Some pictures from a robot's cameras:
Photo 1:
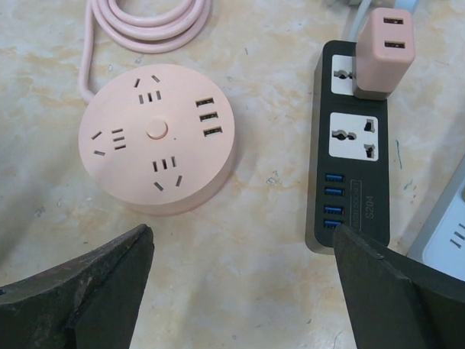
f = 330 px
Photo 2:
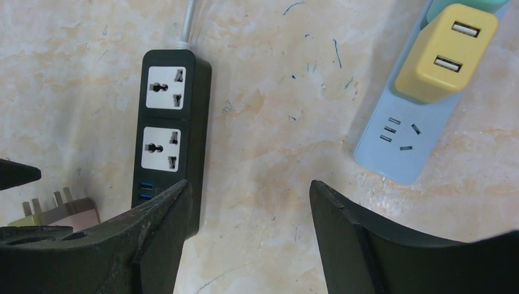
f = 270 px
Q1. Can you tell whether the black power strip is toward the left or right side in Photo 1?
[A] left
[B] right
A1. [B] right

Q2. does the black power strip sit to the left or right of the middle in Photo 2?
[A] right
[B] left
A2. [B] left

